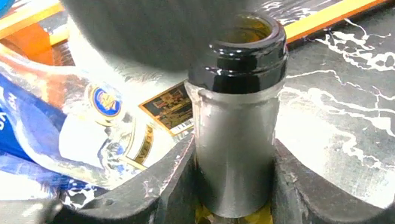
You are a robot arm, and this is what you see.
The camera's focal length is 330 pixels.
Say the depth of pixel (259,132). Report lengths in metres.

Around 0.098 m.

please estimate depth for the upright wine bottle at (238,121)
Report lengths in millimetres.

Around 94 mm.

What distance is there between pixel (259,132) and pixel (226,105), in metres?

Around 0.015 m.

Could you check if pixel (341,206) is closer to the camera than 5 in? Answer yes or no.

Yes.

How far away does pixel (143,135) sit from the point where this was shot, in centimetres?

Around 30.9 cm.

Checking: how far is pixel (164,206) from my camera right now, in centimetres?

Around 7.7 cm.

